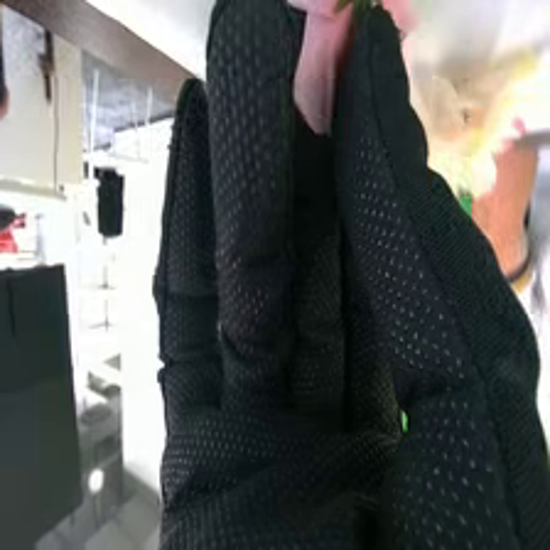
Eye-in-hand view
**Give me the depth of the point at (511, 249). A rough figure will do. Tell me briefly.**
It's roughly 503 millimeters from the lens.

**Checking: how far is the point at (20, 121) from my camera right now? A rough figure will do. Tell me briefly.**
Its depth is about 1600 millimeters.

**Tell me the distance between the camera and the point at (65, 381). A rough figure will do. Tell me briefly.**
Looks like 685 millimeters.

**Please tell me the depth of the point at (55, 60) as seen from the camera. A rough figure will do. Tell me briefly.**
Somewhere near 1764 millimeters.

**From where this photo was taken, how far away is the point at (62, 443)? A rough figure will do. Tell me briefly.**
Estimated at 675 millimeters.

